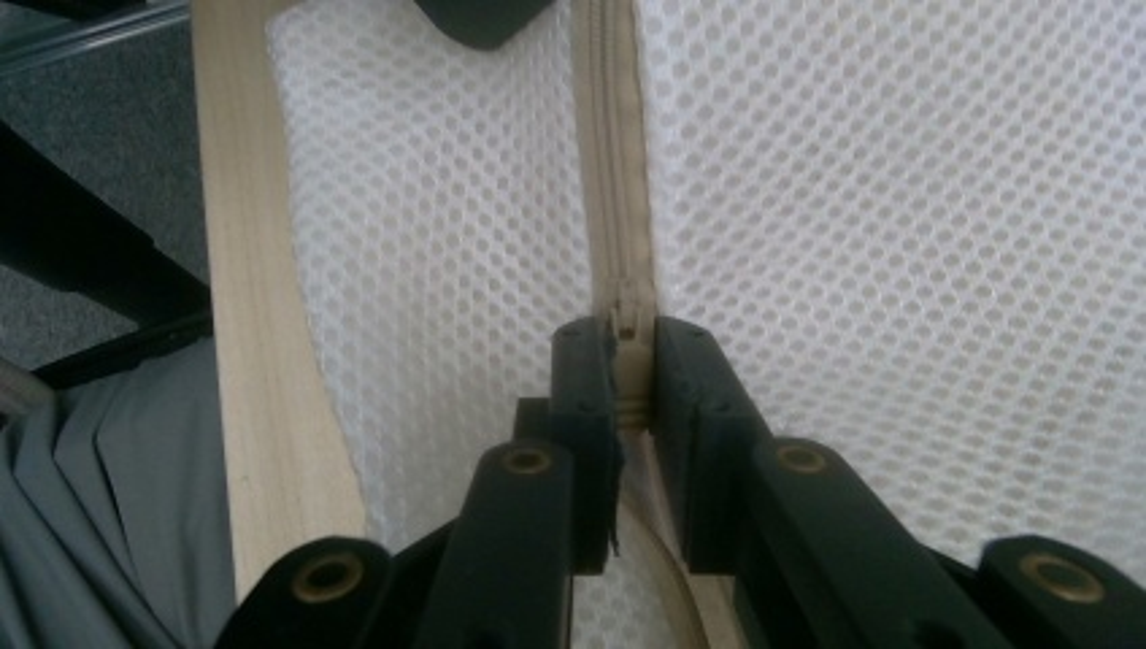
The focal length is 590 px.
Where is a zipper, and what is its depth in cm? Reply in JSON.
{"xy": [609, 114], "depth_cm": 10.2}
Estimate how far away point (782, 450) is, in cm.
6.7
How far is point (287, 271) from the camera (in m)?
0.146
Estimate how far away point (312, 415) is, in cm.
13.7
